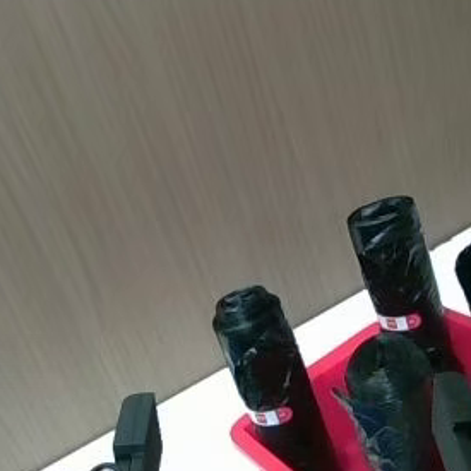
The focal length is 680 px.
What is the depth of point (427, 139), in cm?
68.7
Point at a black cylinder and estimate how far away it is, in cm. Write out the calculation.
Location: (252, 329)
Opposite edges: (249, 415), (313, 390)
Span in pixels = √((313 - 249)² + (415 - 390)²) = 69 px
Real span ≈ 4.1 cm
Depth = focal length · real span / span in pixels = 680 · 4.1 / 69 = 40.4 cm
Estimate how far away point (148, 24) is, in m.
0.54
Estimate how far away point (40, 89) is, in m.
0.51
